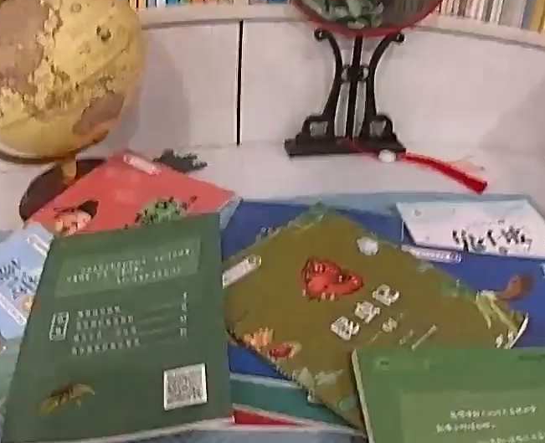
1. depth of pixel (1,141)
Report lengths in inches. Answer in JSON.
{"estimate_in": 18.7}
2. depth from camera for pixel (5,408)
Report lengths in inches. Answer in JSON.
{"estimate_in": 12.4}
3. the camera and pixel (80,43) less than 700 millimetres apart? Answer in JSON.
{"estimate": true}
